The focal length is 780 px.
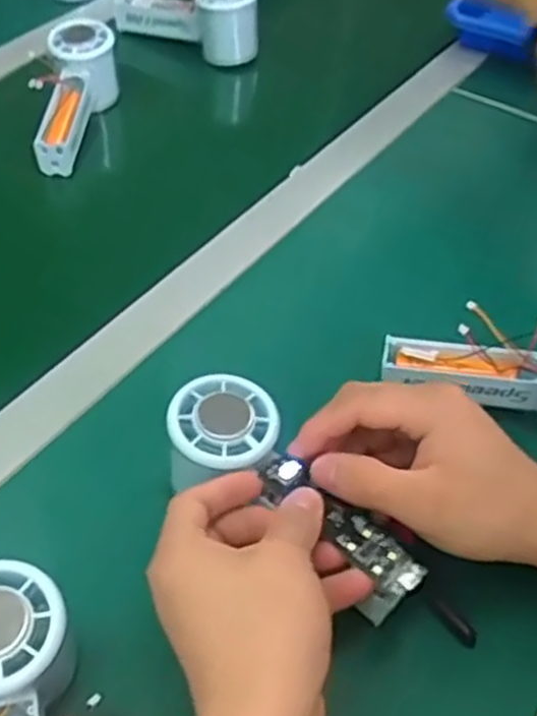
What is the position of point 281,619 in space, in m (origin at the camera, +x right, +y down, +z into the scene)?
(0.005, 0.102, 0.295)

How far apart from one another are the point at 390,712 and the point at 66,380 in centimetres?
28.2

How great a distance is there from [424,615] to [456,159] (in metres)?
0.431

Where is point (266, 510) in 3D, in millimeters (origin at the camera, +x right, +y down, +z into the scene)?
(-1, 77, 385)

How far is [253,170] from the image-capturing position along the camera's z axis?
878 mm

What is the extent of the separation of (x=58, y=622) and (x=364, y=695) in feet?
0.493

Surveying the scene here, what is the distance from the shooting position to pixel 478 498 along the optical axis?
0.354m

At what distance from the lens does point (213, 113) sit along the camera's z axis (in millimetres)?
827

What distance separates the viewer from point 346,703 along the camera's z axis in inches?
14.25

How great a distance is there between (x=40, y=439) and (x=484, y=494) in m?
0.277

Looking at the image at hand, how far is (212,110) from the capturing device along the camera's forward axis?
826 mm

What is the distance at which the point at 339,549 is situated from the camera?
14.38 inches

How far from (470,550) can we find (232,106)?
584 millimetres

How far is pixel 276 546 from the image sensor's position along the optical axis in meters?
0.321

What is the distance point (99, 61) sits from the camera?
0.685 metres

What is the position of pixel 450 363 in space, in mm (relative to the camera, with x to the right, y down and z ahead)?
(109, 5, 474)

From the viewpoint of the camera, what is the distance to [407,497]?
363mm

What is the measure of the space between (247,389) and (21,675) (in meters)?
0.180
